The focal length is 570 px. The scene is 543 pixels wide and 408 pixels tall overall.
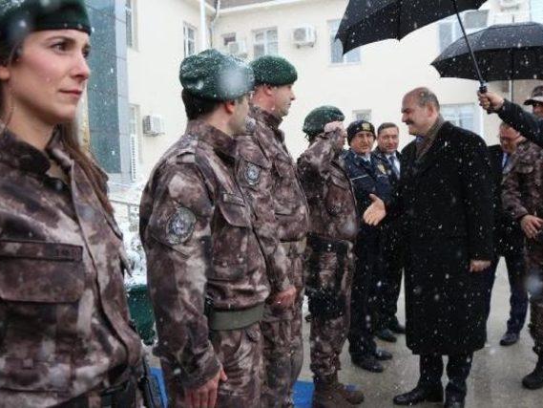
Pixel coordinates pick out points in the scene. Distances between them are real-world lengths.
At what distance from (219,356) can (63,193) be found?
3.51ft

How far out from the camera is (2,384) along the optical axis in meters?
1.35

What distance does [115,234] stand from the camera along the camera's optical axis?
165cm

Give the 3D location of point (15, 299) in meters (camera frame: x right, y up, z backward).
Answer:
(-0.60, -0.22, -1.34)

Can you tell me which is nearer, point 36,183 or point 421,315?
point 36,183

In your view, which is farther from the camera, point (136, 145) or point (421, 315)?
point (136, 145)

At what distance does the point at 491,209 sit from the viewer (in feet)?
12.7

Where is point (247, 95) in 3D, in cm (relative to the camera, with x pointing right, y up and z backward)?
(-11, 49, -258)

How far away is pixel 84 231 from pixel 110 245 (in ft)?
0.34

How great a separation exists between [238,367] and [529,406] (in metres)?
2.69

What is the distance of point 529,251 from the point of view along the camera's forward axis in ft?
15.5

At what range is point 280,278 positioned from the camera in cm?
282

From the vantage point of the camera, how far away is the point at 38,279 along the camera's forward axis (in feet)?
4.52

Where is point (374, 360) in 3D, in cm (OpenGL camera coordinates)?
(89, -136, -495)

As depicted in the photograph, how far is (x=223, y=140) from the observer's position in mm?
2427

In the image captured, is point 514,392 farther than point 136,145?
No

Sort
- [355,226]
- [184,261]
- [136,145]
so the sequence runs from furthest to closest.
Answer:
[136,145], [355,226], [184,261]

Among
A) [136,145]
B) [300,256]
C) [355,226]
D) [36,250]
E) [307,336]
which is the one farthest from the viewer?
[136,145]

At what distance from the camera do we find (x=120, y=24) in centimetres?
737

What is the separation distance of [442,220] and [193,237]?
2.35 m

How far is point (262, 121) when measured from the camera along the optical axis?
3.60 metres

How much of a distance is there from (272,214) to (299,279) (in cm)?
74

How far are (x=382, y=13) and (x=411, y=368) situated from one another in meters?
2.92
